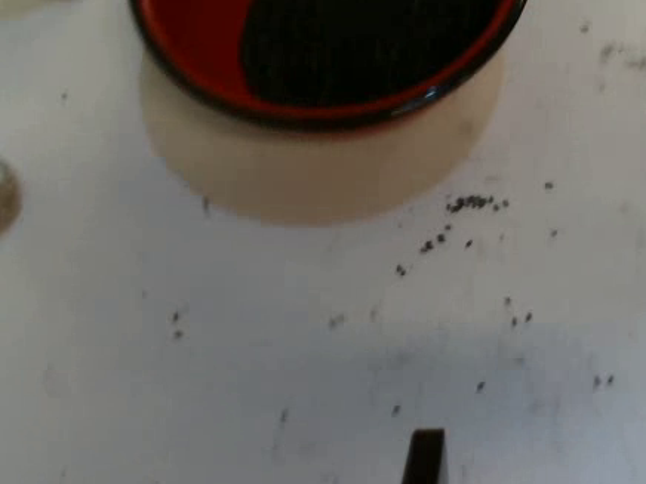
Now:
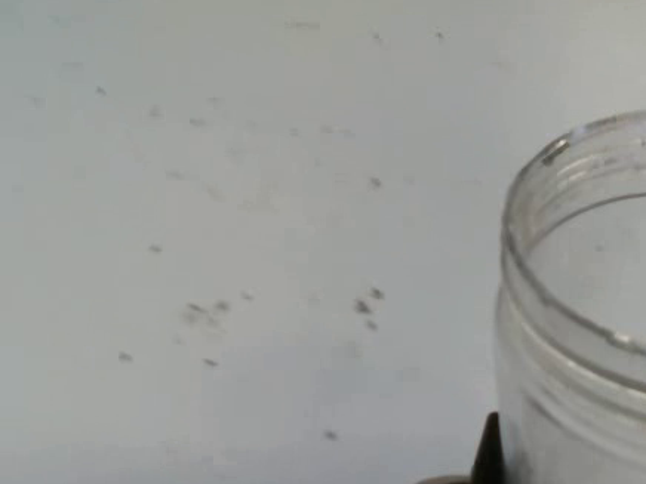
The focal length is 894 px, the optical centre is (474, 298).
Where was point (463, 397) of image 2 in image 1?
out of view
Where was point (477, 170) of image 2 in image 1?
out of view
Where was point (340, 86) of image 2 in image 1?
out of view
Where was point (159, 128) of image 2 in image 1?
out of view
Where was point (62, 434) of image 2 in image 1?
out of view
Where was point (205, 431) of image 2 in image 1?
out of view
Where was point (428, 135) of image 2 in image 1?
out of view
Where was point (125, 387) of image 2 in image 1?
out of view
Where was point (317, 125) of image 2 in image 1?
out of view
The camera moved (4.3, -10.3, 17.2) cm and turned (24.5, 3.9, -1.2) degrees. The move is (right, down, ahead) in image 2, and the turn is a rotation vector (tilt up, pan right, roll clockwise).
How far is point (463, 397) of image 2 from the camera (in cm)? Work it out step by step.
Same point in image 1: out of view, so can't triangulate
Estimated depth ≈ 37.5 cm
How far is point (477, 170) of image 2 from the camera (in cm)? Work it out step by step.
Same point in image 1: out of view, so can't triangulate
Estimated depth ≈ 48.7 cm
